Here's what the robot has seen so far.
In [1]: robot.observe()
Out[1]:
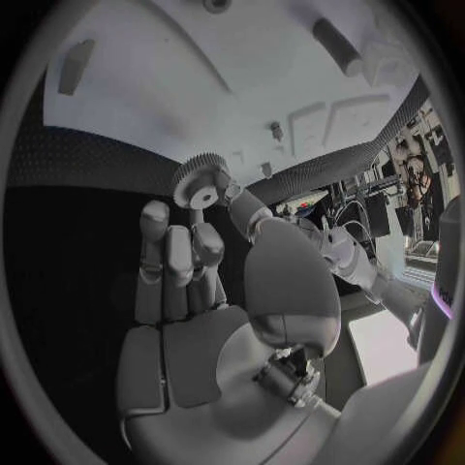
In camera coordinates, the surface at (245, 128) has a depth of 6 inches.
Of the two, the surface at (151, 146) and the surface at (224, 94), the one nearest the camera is the surface at (224, 94).
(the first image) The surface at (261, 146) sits 8 inches from the camera.
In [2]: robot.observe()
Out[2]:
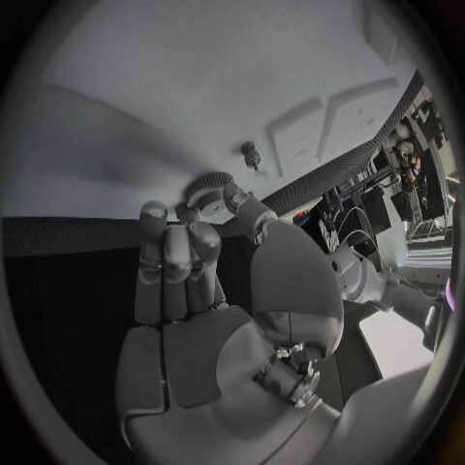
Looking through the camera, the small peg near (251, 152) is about 4 inches away.
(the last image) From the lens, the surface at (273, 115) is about 3 inches away.
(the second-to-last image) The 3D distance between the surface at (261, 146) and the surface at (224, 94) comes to 4 inches.
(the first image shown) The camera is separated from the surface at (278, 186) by 17 inches.
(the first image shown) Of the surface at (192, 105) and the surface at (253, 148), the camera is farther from the surface at (253, 148).
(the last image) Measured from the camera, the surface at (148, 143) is 3 inches away.
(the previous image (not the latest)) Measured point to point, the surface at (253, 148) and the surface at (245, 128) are 2 inches apart.
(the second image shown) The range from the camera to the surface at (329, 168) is 9 inches.
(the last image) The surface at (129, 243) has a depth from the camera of 8 inches.
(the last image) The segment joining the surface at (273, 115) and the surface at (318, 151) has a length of 4 inches.
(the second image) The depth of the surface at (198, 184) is 5 inches.
